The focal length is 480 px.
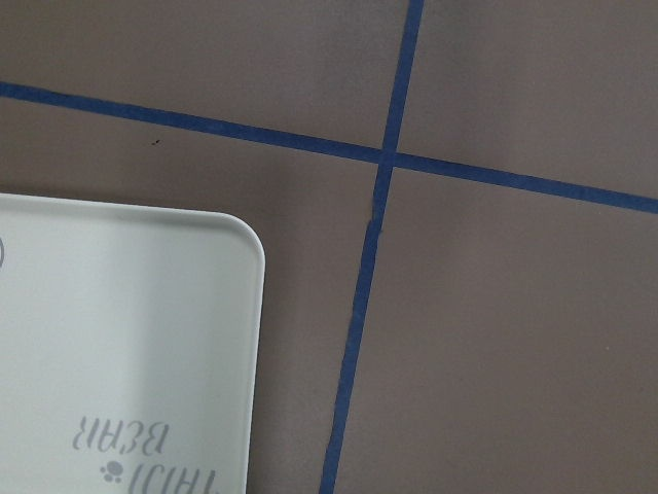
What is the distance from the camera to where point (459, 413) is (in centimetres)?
33.5

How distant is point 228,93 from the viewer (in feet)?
1.077

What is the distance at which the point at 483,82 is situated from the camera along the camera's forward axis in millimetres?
330

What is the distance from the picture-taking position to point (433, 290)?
13.09 inches

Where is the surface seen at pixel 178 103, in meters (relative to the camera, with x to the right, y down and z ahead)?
(-0.105, -0.098, 0.328)

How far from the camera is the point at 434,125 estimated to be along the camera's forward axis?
330 millimetres

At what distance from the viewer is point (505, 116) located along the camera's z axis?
330mm

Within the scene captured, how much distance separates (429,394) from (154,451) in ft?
0.643

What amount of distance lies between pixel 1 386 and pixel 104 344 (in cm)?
7.8

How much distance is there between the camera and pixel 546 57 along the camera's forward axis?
1.082 feet

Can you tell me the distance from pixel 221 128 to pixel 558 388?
0.298 metres

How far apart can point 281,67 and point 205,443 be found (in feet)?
0.873

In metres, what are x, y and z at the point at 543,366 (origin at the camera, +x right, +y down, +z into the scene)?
(0.150, 0.085, 0.334)

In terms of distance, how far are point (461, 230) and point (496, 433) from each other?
0.146 metres

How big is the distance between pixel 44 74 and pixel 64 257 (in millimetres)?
127

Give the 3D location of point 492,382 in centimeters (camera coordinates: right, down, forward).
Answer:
(11.4, 9.6, 33.4)

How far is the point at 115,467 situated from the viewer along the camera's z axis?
0.332 metres

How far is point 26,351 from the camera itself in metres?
0.329
